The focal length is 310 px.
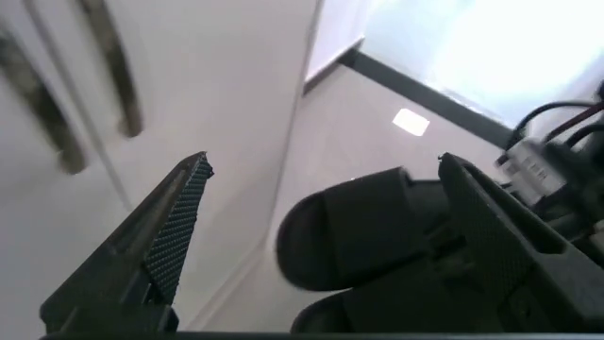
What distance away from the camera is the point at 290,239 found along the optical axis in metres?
0.284

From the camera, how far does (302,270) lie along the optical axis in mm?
278
